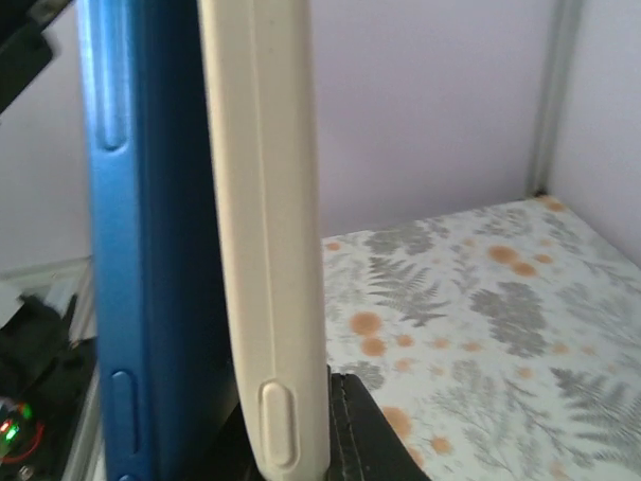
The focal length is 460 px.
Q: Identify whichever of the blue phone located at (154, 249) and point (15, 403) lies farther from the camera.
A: point (15, 403)
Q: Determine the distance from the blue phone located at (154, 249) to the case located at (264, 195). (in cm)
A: 1.9 cm
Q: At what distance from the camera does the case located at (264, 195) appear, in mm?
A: 49 mm
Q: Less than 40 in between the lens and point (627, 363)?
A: yep
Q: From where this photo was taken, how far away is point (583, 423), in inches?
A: 18.1 in
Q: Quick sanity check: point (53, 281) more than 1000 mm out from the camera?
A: nope
